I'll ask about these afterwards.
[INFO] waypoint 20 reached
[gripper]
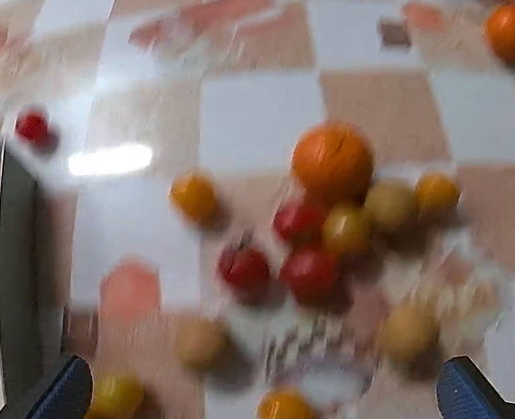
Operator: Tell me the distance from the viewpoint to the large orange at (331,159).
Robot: about 17.3 centimetres
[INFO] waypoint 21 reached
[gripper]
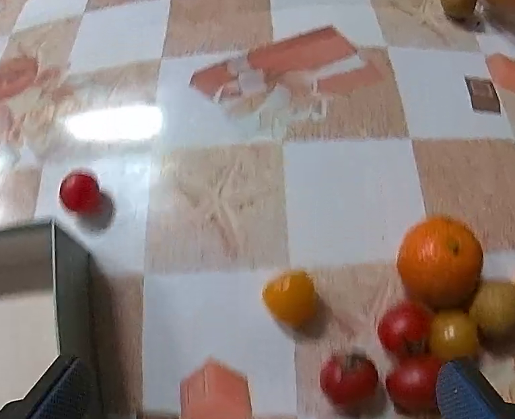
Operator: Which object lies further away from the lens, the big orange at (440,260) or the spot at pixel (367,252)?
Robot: the spot at pixel (367,252)
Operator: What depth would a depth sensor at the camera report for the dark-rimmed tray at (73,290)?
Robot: about 15.9 centimetres
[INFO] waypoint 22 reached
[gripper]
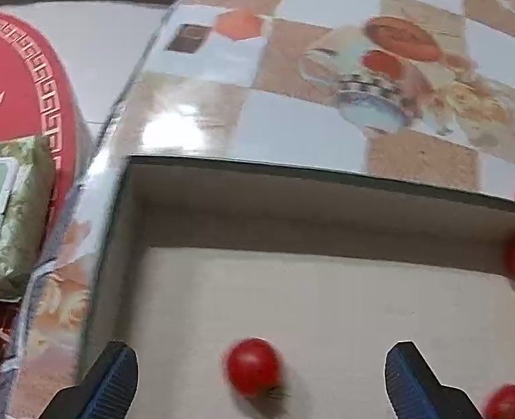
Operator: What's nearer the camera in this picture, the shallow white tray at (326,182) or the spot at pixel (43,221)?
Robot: the shallow white tray at (326,182)
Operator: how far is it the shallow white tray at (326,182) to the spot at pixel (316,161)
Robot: about 4.2 centimetres
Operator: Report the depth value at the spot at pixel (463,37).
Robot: about 24.8 centimetres
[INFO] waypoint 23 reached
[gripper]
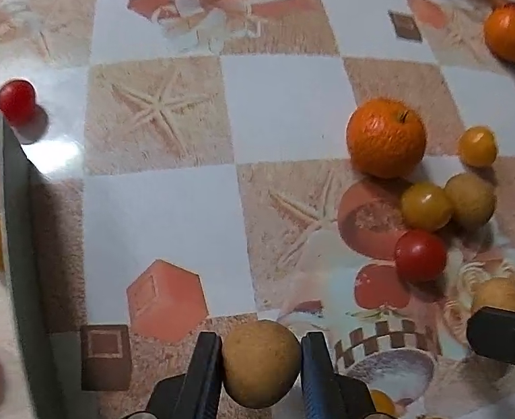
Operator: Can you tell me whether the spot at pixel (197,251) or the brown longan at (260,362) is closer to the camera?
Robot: the brown longan at (260,362)
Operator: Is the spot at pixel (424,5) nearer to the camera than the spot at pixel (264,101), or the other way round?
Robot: the spot at pixel (264,101)
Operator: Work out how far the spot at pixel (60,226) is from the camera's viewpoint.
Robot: about 15.7 centimetres
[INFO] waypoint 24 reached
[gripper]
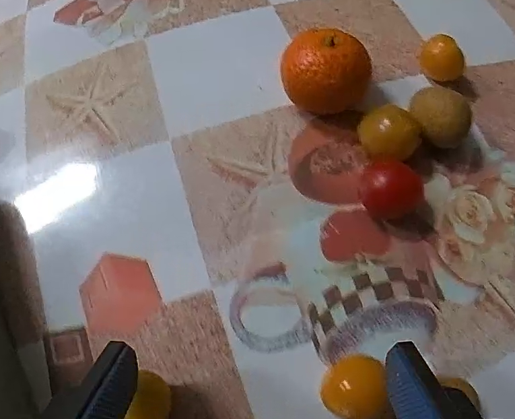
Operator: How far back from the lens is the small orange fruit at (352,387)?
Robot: about 11.5 centimetres
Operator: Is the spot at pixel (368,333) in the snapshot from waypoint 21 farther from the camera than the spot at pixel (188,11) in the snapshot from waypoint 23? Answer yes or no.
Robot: no
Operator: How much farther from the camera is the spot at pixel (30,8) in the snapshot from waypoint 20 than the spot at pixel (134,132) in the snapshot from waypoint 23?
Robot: 9.0 centimetres
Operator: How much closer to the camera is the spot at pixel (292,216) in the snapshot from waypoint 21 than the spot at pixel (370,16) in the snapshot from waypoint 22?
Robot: 6.0 centimetres
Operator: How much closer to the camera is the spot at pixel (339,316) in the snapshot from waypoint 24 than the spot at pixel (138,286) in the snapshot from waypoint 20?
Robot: 4.5 centimetres
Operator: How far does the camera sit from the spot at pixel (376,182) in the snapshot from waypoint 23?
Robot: about 18.7 centimetres
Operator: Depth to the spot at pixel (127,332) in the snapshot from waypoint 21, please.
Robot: about 17.2 centimetres
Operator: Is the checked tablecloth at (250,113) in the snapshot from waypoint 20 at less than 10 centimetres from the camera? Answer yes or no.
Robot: no
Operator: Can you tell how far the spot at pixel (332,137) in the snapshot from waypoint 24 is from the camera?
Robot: about 16.4 centimetres
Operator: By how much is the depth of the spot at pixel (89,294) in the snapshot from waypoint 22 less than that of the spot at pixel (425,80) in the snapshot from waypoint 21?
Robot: 8.3 centimetres
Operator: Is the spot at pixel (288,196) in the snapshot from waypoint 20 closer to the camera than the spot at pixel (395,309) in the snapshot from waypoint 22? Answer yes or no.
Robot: no
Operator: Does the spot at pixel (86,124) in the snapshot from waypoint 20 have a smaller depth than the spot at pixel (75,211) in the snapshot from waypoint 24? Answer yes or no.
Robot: no
